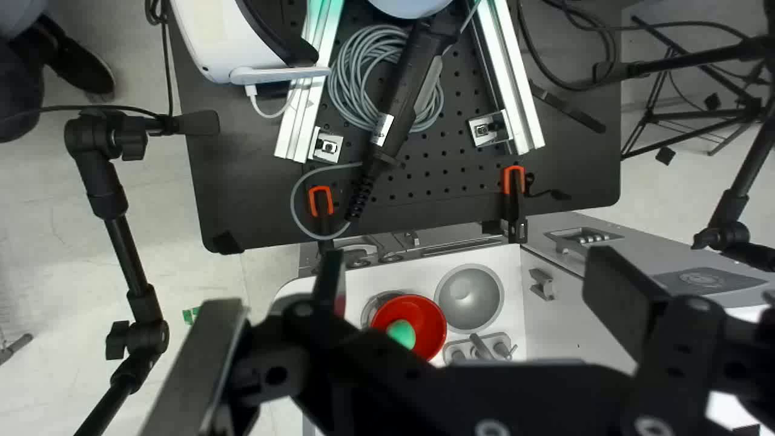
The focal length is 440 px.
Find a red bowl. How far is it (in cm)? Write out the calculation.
Location: (410, 307)
Edge pixels: (385, 304), (445, 340)
Apparent span = √((445 - 385)² + (340 - 304)²) = 70 px
Actual span ≈ 14.8 cm
Depth = focal length · actual span / apparent span = 440 · 14.8 / 70 = 93.0 cm
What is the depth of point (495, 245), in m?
1.021
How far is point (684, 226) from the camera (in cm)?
172.4
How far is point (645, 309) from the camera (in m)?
0.126
